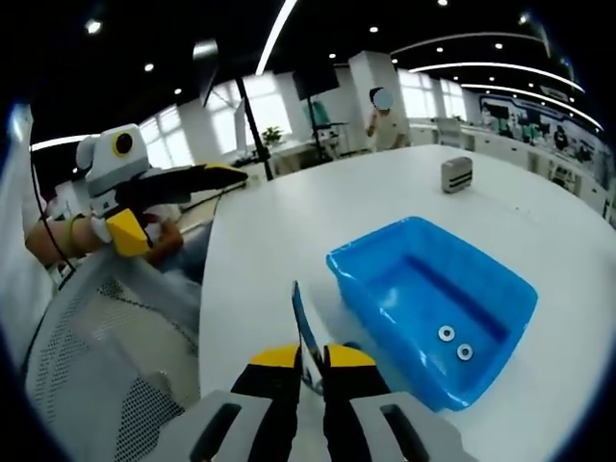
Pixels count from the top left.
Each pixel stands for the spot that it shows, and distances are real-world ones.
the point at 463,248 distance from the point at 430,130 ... 3003 mm
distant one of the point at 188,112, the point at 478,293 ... The point at 188,112
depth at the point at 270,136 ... 2747 mm
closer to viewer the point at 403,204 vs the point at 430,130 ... The point at 403,204
